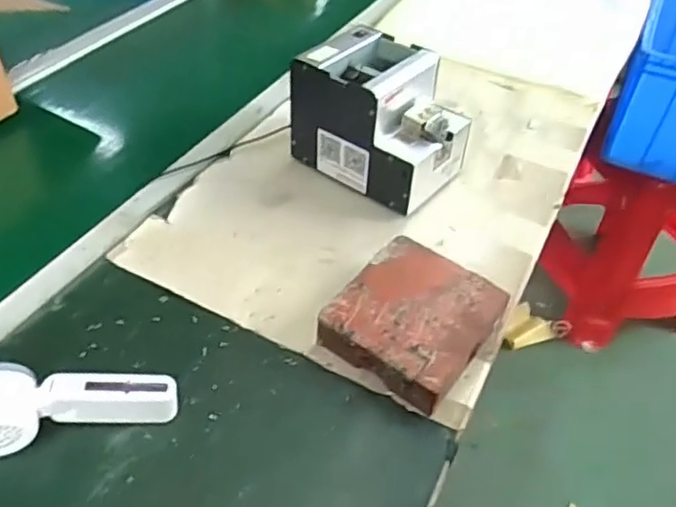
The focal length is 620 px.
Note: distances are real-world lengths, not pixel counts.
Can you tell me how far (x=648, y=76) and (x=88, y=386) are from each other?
1012 mm

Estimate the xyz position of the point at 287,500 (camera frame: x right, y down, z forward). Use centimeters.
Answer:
(-4.0, 19.4, 49.1)

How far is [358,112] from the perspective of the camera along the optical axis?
68.0 centimetres

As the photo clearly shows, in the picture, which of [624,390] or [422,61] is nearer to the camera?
[422,61]

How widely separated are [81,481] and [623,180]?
1.17 metres

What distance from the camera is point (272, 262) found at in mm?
671

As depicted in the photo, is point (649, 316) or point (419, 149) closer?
point (419, 149)

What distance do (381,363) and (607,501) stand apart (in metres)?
0.92

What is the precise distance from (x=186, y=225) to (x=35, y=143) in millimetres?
329

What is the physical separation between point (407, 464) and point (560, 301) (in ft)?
3.78

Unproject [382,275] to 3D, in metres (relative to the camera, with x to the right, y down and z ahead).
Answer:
(0.043, 0.021, 0.608)

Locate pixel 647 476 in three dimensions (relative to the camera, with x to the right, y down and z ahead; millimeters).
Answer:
(589, 424, 1203)

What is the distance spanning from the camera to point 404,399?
1.814ft

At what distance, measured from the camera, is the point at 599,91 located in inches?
39.69

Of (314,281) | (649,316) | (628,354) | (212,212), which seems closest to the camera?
(314,281)

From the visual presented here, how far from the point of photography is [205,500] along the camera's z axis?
48.7 cm

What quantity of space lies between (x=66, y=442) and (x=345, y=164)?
0.42 meters

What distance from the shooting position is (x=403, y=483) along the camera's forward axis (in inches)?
19.61

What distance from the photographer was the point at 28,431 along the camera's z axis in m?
0.50

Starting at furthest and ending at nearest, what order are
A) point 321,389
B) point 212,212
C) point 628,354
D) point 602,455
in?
point 628,354
point 602,455
point 212,212
point 321,389

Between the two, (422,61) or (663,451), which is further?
(663,451)

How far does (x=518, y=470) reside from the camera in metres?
1.29

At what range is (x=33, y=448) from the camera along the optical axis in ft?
1.66
